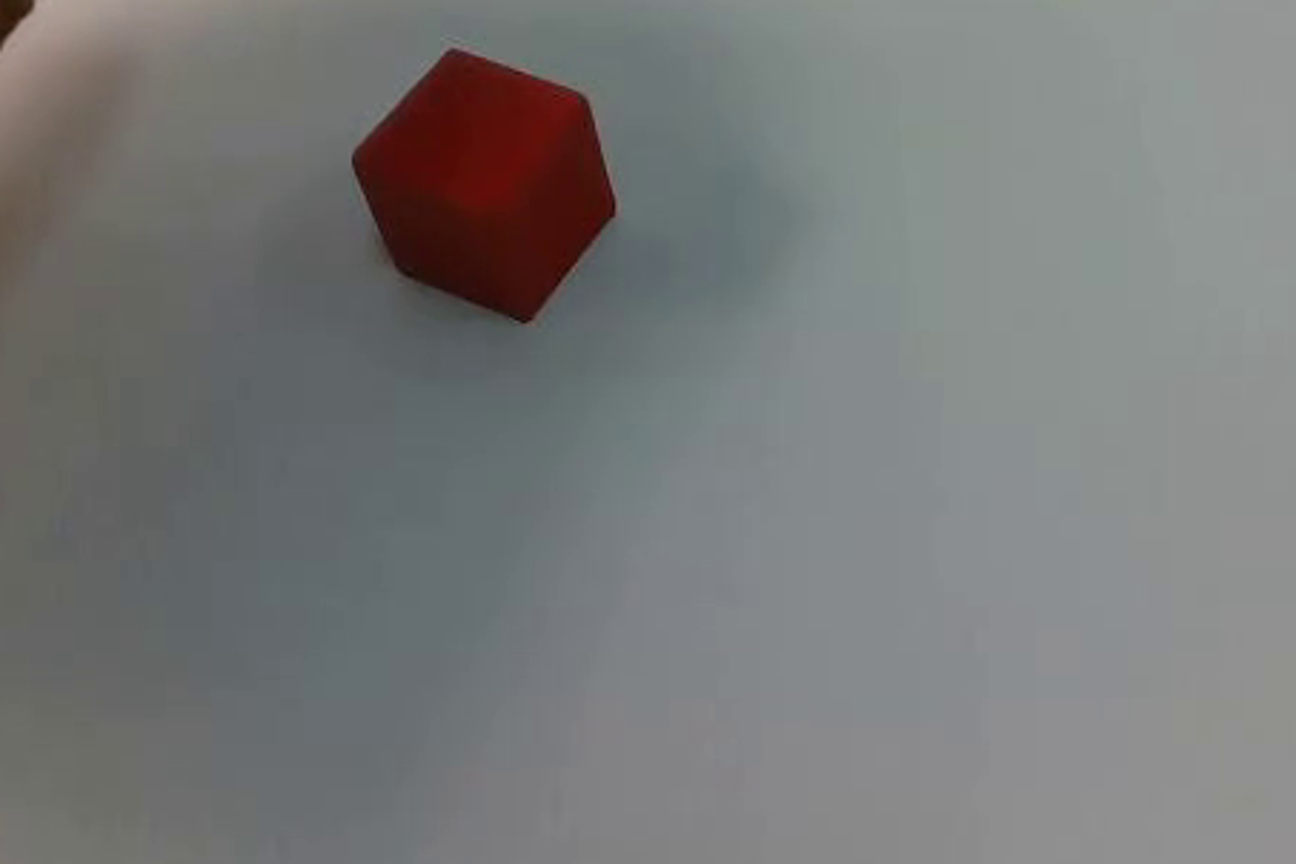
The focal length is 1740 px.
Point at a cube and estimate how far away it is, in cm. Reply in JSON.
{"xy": [482, 181], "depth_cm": 47.2}
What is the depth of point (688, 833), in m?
0.398
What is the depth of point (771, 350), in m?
0.489
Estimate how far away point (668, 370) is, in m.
0.487
